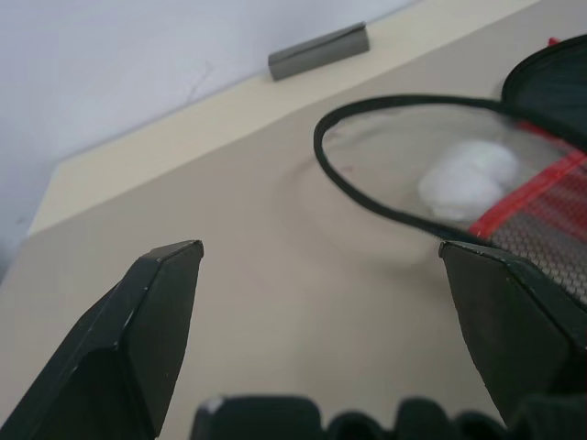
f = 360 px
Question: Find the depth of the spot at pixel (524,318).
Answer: about 2.6 inches

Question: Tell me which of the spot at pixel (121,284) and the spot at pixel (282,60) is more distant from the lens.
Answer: the spot at pixel (282,60)

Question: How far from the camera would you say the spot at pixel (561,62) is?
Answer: about 11.6 inches

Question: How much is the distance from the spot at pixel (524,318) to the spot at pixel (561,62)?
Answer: about 13.0 inches

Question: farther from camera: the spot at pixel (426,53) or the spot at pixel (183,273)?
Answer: the spot at pixel (426,53)

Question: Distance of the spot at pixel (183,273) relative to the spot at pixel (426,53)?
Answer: about 16.3 inches

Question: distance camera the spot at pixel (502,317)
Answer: about 2.9 inches

